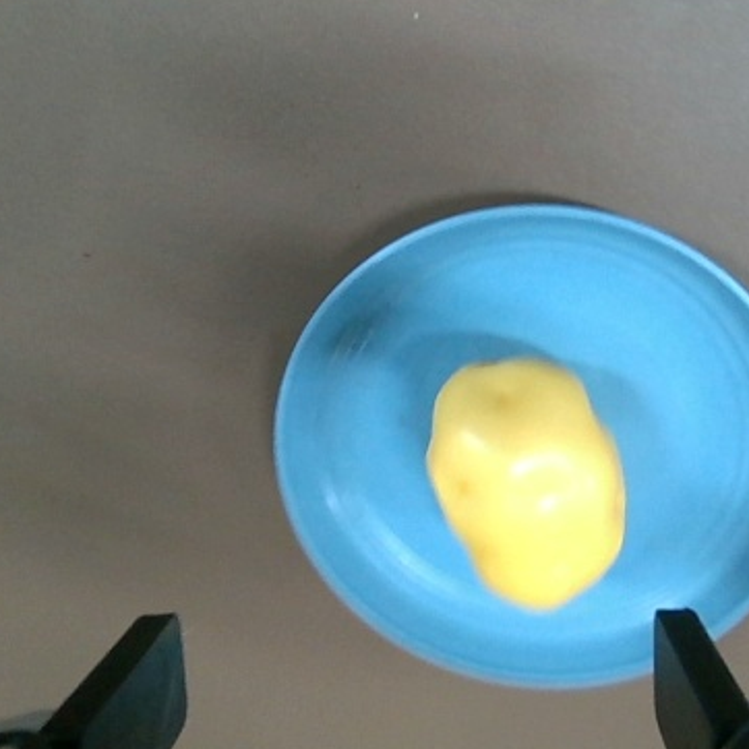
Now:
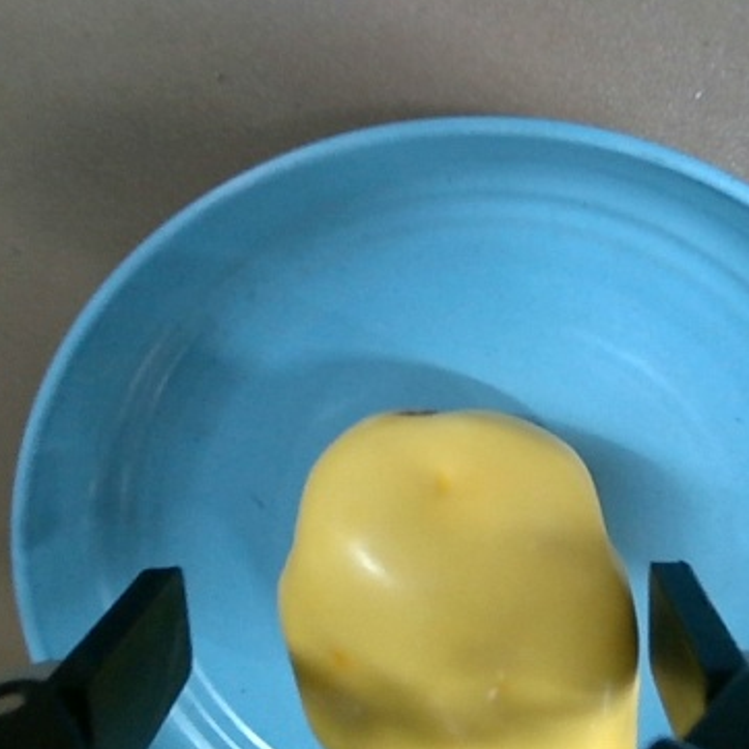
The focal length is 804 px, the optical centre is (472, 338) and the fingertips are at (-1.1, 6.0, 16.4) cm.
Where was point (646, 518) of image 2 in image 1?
[623, 416]
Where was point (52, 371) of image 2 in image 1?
[292, 358]
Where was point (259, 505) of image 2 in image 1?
[405, 421]
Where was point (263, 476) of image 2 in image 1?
[405, 405]
